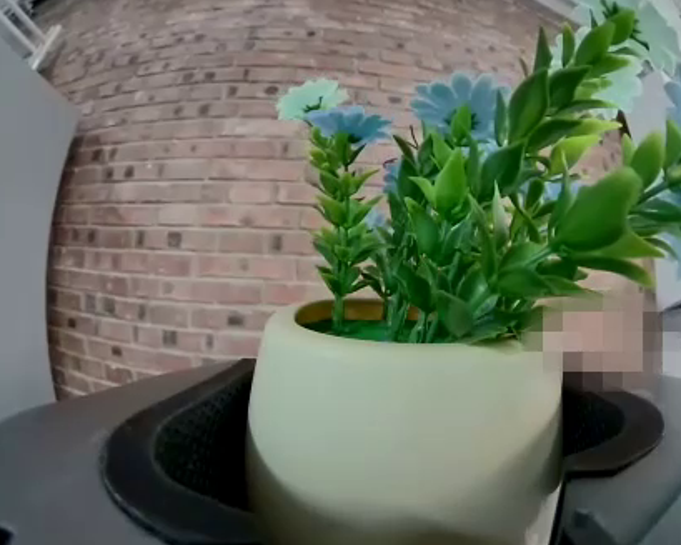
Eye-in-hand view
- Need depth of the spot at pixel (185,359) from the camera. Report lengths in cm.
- 58.2 centimetres.
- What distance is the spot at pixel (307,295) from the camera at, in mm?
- 588 millimetres.
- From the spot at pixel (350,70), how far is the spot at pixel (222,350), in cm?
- 80.5 centimetres.
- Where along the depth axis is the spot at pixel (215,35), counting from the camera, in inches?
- 23.0 inches.
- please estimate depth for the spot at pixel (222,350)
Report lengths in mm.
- 584 millimetres.
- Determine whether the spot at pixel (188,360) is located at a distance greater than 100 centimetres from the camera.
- No.
